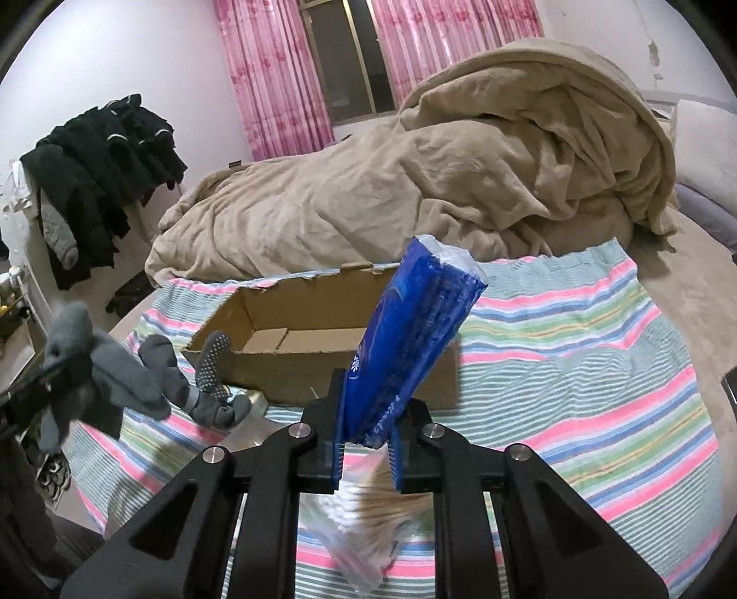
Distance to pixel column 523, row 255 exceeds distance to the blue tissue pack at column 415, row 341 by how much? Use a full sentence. The camera's distance to pixel column 523, row 255 is greater than its distance to the blue tissue pack at column 415, row 341 by 11.5 in.
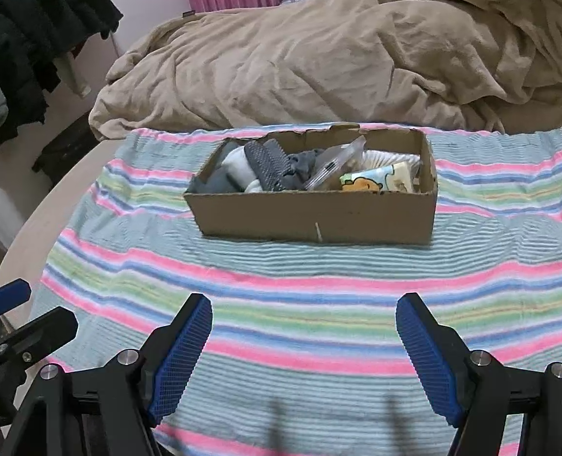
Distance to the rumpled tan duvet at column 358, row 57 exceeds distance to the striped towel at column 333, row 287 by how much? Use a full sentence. The camera's distance to the rumpled tan duvet at column 358, row 57 is greater than its distance to the striped towel at column 333, row 287 by 4.7 in.
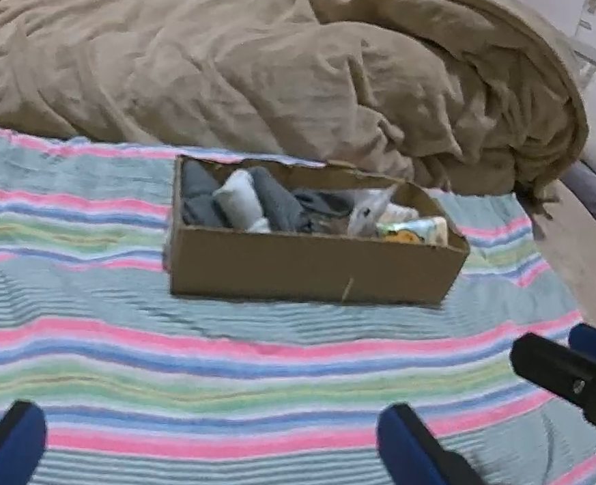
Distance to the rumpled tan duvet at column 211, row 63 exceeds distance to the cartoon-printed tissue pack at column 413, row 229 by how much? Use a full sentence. The camera's distance to the rumpled tan duvet at column 211, row 63 is greater than its distance to the cartoon-printed tissue pack at column 413, row 229 by 6.1 in.
